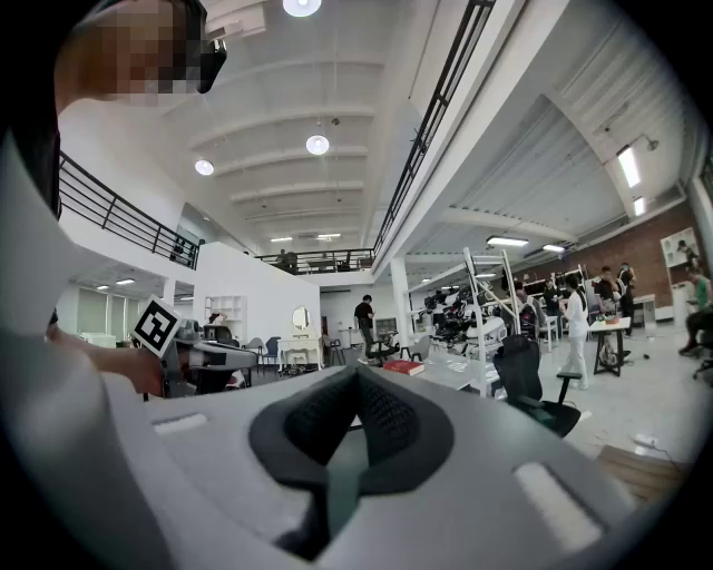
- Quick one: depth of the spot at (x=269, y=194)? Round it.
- 587 cm
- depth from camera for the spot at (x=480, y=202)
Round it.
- 206 cm
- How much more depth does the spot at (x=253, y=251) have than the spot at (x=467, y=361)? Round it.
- 574 cm
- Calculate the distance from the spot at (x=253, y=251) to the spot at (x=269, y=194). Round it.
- 328 cm
